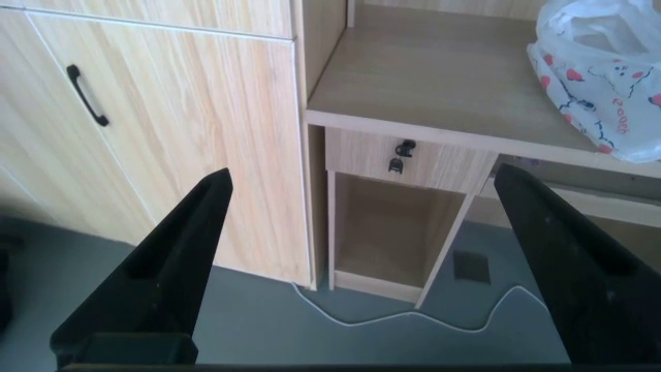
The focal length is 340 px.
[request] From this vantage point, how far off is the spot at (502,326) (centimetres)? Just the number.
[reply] 101.8
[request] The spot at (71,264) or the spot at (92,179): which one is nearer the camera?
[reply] spot at (92,179)
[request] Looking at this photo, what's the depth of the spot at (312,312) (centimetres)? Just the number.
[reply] 102.7
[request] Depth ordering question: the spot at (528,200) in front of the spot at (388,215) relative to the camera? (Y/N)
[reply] Y
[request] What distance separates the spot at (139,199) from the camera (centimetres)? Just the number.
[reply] 86.8
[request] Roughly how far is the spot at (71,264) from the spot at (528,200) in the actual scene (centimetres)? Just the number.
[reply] 133.4
